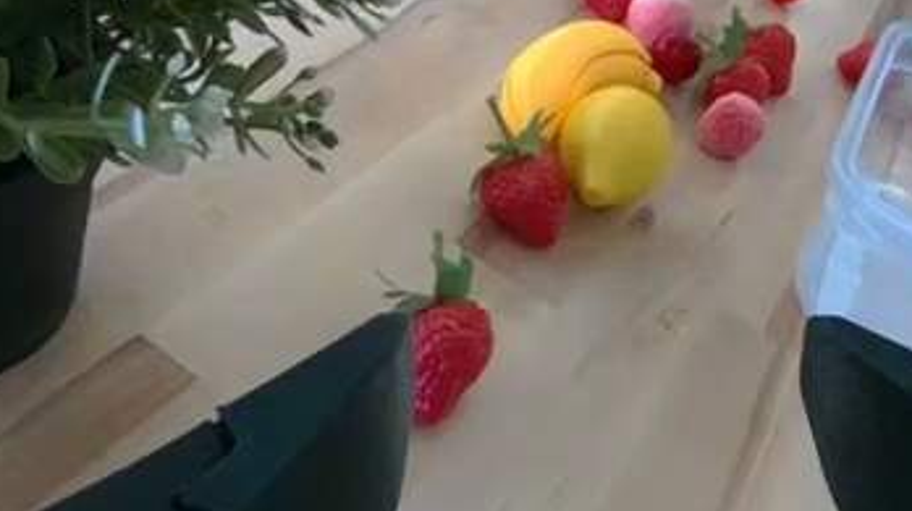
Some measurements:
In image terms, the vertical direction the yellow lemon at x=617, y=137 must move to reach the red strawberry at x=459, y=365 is down.
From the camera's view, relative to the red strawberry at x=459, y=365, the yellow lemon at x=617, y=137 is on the right.
